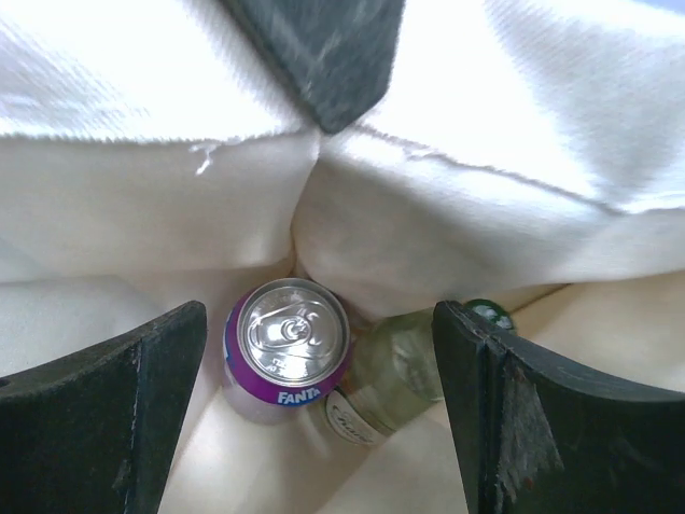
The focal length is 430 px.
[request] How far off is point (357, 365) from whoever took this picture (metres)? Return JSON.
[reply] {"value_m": 0.218}
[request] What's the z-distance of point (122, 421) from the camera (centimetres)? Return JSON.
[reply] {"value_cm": 8.9}
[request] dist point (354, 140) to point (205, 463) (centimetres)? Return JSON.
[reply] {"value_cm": 24.7}
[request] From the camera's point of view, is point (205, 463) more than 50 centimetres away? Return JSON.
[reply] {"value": false}
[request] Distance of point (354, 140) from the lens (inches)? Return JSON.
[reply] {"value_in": 3.2}
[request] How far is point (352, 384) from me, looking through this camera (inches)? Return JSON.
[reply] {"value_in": 8.7}
